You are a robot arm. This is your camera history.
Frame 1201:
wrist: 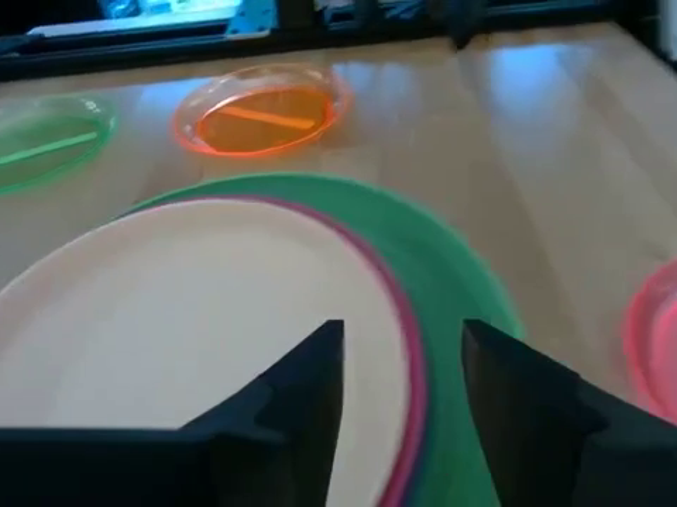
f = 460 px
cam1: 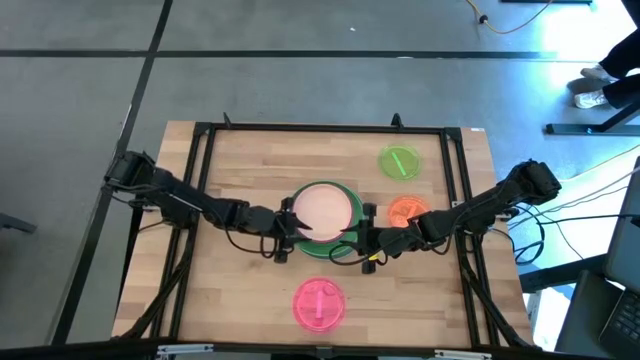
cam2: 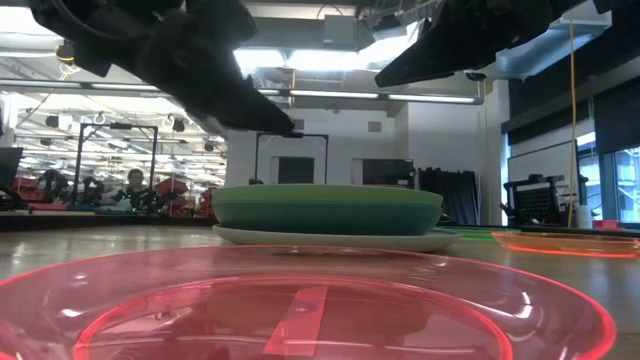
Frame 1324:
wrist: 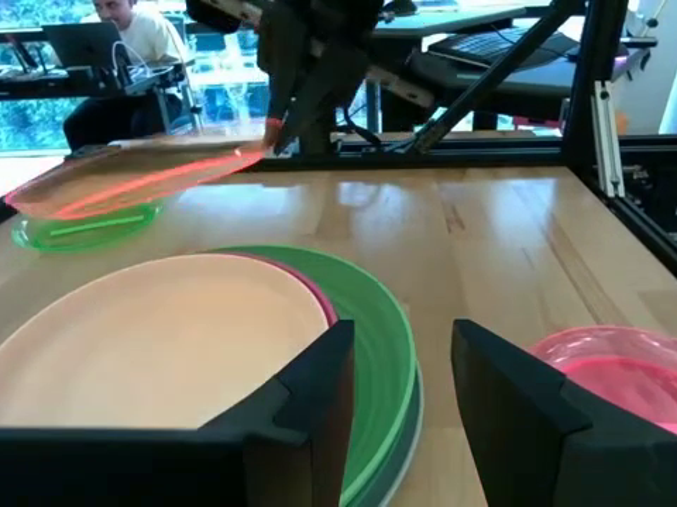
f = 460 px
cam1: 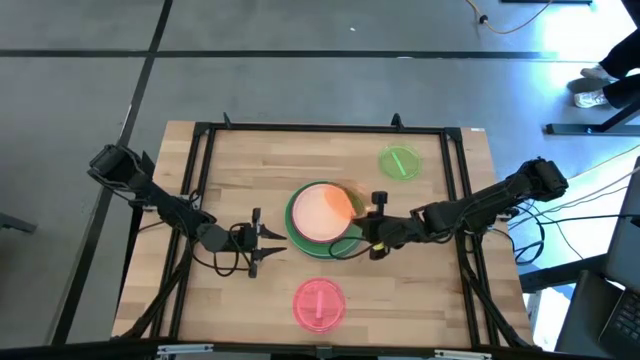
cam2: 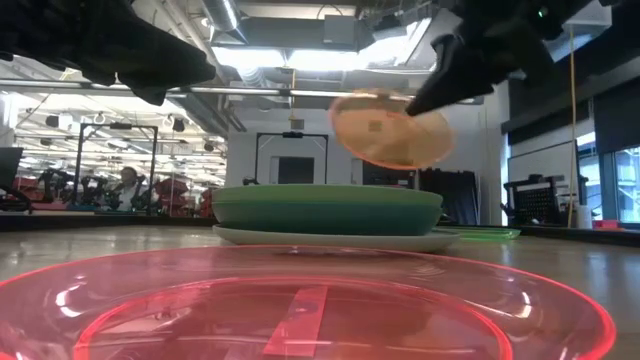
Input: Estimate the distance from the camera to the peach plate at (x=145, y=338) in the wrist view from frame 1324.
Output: Maybe 0.297 m.
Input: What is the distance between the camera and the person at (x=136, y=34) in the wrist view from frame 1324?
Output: Roughly 1.997 m from the viewpoint.
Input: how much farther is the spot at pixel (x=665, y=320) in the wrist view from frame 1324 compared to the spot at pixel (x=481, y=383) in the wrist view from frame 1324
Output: Looks like 0.251 m.
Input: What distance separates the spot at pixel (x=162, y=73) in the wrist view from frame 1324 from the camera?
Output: Depth: 2.006 m.
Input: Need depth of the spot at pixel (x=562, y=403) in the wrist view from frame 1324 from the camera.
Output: The depth is 0.064 m.
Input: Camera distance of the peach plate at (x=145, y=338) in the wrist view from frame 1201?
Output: 0.216 m.
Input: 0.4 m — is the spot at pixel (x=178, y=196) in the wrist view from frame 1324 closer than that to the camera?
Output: No
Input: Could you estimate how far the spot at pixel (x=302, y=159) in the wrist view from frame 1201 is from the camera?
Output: Roughly 0.367 m from the viewpoint.
